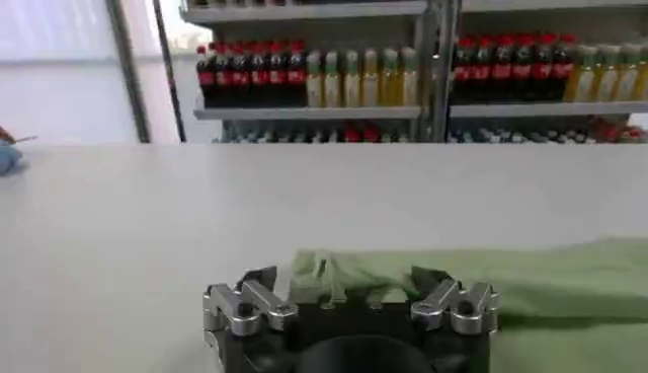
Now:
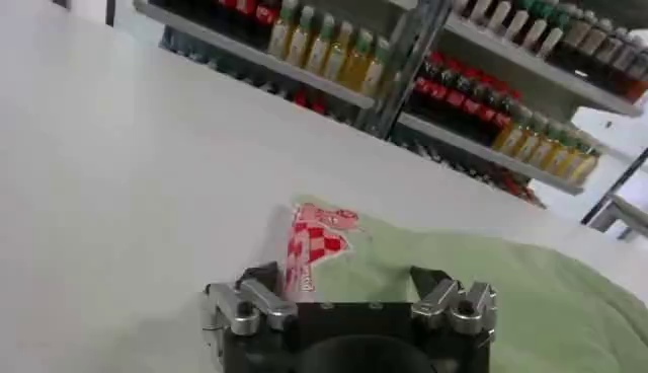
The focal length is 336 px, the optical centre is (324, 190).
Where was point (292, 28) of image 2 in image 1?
[322, 77]
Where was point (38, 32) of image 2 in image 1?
[147, 168]
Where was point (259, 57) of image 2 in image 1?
[303, 113]
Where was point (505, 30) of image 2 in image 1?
out of view
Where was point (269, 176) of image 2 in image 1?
[347, 213]
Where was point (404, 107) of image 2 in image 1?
[451, 101]
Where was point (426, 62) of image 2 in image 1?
[458, 50]
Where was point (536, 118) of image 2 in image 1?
[603, 51]
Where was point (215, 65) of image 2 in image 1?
[269, 136]
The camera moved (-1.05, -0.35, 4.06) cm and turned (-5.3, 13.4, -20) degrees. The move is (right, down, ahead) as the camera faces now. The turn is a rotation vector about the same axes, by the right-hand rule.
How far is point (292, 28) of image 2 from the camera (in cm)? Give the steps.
Match in image 1: (322, 77)
Lens distortion: small
With the camera's turn undone = (322, 77) rotated by (5.3, -13.4, 20) degrees = (289, 32)
Shift in y = 32 - 28 = 4 px, too small to triangulate
Depth by eye ≈ 116.5 cm
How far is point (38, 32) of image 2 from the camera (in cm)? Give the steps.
Match in image 1: (147, 168)
Lens distortion: small
With the camera's turn undone = (147, 168) rotated by (5.3, -13.4, 20) degrees = (56, 44)
Shift in x = 56 - 38 = 18 px
Pixels from centre = 56 - 324 = -268 px
Depth = (focal length · move right - pixels from centre · move ahead) / shift = (336 · (-1.05) - (-268) · 4.06) / 18 = (-352.8 - (-1088.08)) / 18 = 735.28 / 18 = 40.8 cm
